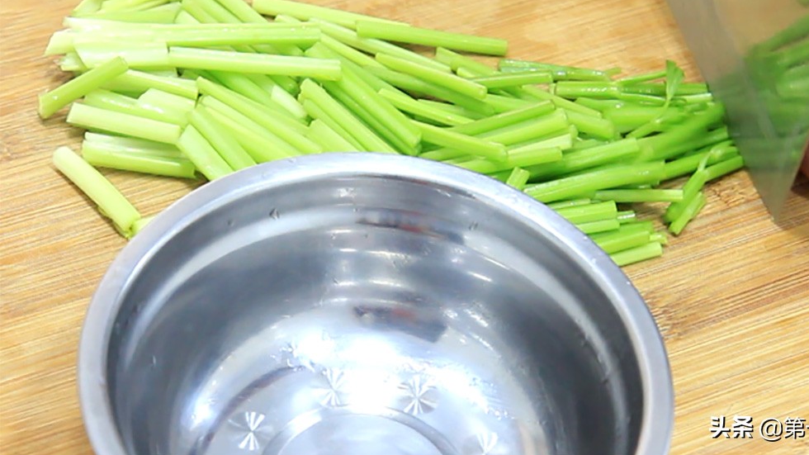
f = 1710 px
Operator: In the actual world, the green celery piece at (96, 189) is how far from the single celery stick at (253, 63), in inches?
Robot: approx. 2.4 in
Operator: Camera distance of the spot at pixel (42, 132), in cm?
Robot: approx. 50.0 cm
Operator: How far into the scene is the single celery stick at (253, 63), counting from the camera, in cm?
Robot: approx. 50.7 cm
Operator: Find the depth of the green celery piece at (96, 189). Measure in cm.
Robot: approx. 48.0 cm
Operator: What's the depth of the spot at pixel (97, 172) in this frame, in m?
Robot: approx. 0.487 m
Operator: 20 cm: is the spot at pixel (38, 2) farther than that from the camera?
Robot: yes
